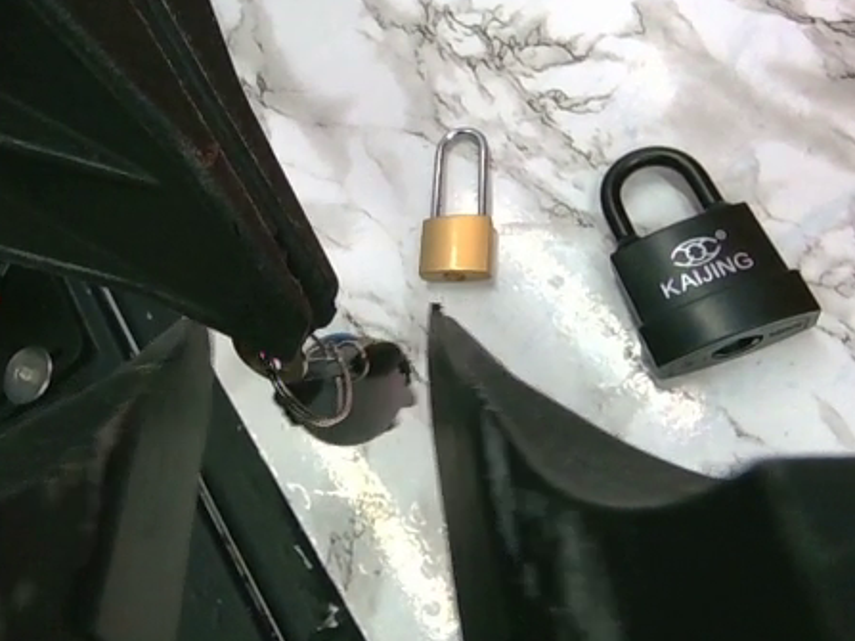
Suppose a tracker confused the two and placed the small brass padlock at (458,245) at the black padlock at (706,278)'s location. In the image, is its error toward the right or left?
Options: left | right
right

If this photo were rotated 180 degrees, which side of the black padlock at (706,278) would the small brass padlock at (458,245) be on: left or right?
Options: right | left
right

